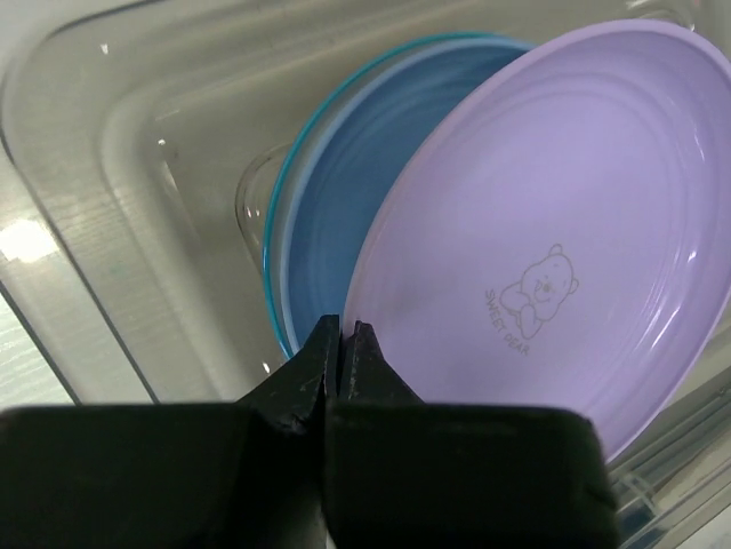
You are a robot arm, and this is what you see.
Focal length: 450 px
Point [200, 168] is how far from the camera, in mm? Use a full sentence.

The z-distance from the camera to point [200, 168] is 195 mm.

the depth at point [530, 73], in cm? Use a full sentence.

Along the camera's viewing axis, point [530, 73] is 13.5 cm out.

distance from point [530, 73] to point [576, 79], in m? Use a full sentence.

The direct distance between point [530, 73] and point [576, 79] works out to 0.021 m.

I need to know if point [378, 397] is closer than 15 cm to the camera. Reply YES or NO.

YES

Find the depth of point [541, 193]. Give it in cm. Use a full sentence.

Relative to the camera, point [541, 193] sits at a depth of 16.5 cm.

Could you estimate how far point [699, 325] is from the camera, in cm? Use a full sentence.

Point [699, 325] has a depth from the camera of 21.5 cm.

